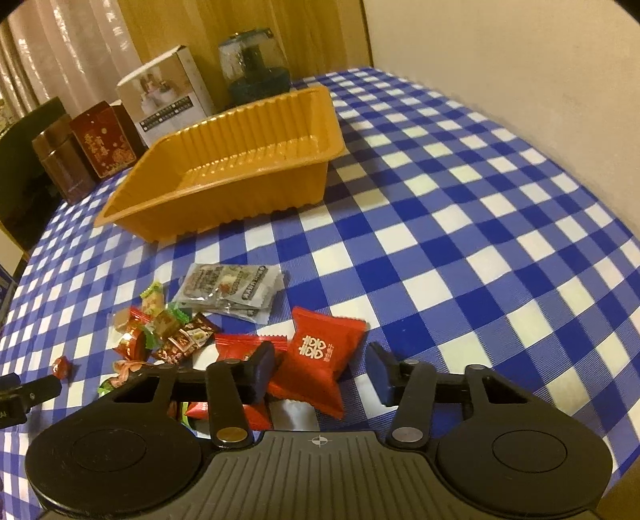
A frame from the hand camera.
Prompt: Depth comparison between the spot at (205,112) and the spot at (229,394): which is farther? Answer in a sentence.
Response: Of the spot at (205,112) and the spot at (229,394), the more distant from the viewpoint is the spot at (205,112).

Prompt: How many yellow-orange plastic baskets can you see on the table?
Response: One

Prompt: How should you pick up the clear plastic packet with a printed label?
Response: Pinch it gently so the packaging doesn't tear and the contents aren't crushed.

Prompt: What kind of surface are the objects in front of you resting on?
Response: They are on a table covered with a blue and white checkered cloth.

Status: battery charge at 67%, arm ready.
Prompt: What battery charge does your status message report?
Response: 67%

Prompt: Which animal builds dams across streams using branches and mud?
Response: The beaver

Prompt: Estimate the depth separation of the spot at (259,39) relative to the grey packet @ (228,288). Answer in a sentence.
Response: The difference in camera distance, the spot at (259,39) minus the grey packet @ (228,288), is 194 millimeters.

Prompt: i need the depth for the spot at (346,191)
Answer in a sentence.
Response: In camera coordinates, the spot at (346,191) has a depth of 288 millimeters.

